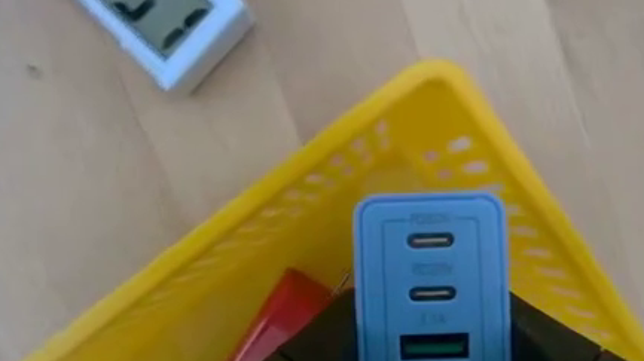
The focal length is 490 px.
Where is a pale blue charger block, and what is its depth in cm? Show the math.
Pixel: (432, 321)
Endpoints: (356, 323), (511, 318)
Apparent span = √((511 − 356)² + (323 − 318)²) = 155 px
Actual span ≈ 2.8 cm
Distance = focal length × actual span ÷ apparent span = 490 × 2.8 ÷ 155 = 8.9 cm
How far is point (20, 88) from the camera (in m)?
0.153
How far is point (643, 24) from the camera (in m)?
0.162
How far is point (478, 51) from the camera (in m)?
0.160
